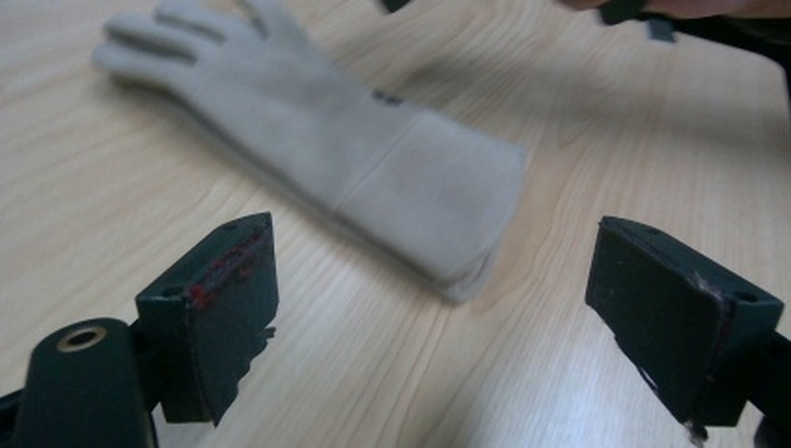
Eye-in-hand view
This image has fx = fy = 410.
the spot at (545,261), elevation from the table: 0 mm
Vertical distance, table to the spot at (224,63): 29 mm
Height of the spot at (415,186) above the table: 16 mm
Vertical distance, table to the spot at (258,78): 26 mm
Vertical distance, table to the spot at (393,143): 23 mm
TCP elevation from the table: 47 mm
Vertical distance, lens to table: 136 mm
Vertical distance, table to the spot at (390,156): 21 mm
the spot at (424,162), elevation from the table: 21 mm
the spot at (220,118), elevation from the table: 16 mm
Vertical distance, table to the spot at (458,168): 21 mm
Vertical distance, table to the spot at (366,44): 0 mm
